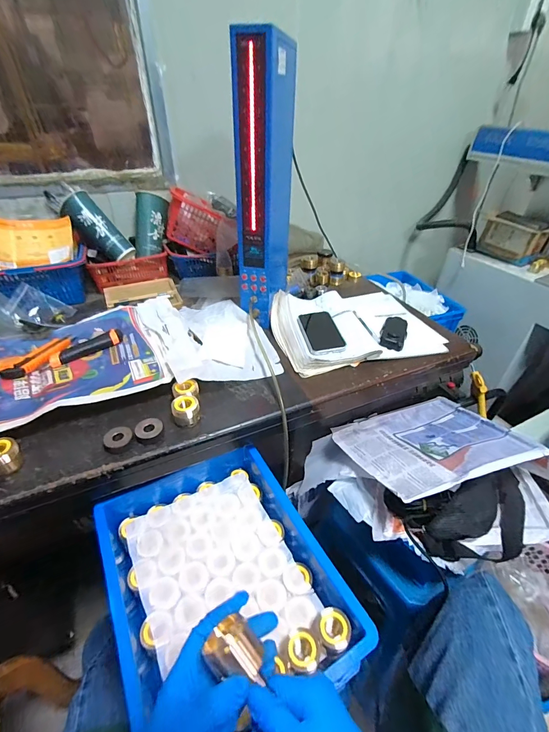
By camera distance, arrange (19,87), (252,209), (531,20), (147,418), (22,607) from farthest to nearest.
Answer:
(19,87) > (531,20) > (22,607) > (252,209) > (147,418)

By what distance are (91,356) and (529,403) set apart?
1410mm

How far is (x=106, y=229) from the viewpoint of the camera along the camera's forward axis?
2.646ft

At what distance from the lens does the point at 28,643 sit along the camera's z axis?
73.8 cm

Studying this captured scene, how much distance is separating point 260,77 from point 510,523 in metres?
0.848

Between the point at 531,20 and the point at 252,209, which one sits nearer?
the point at 252,209

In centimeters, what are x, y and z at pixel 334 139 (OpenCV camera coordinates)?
(19.4, -73.3, 109.5)

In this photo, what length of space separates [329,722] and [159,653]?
0.786 ft

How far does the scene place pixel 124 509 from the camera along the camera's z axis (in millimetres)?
558

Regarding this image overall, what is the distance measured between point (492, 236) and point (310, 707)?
4.480 ft

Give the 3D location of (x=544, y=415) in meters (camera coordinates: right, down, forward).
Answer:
(0.801, 0.148, 1.005)

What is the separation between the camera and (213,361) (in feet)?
1.952

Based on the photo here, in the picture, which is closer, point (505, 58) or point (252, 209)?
point (252, 209)

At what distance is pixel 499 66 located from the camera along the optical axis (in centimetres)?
108.4

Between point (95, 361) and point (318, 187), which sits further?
point (318, 187)

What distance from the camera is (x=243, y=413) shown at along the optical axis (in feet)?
1.855

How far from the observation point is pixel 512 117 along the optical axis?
1.149 metres

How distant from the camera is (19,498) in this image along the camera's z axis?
43.2cm

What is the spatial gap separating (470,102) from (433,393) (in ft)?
3.200

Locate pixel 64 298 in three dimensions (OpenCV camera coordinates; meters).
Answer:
(-0.491, -0.158, 0.790)

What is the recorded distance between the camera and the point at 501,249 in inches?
45.36

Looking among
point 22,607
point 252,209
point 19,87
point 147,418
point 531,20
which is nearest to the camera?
point 147,418

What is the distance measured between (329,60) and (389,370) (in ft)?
2.987
